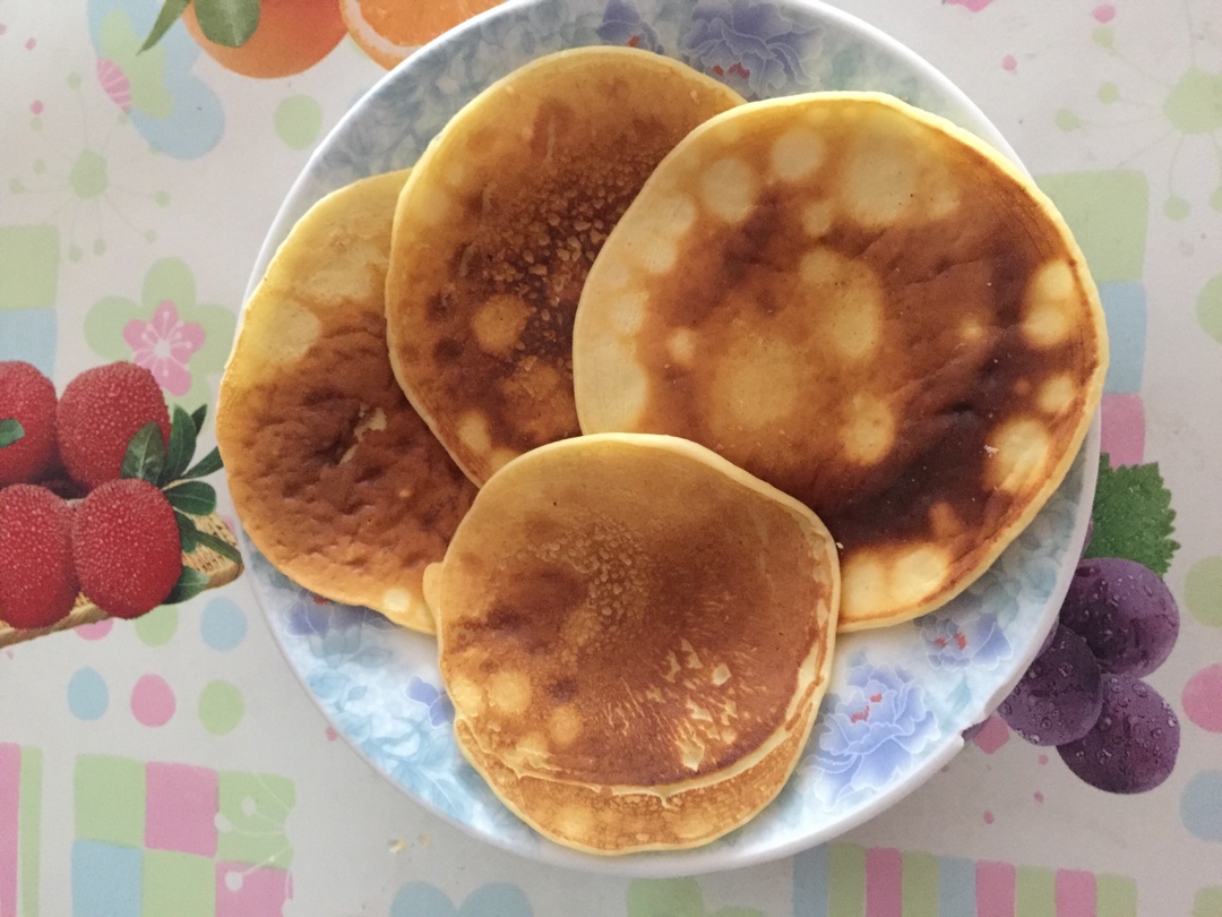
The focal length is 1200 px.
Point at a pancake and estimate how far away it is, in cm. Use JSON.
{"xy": [852, 332], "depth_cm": 30.2}
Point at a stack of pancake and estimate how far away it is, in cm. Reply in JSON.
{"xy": [657, 414], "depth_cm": 31.2}
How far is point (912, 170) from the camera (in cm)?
29.3
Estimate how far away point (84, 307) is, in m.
0.392
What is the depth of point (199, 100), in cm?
37.6
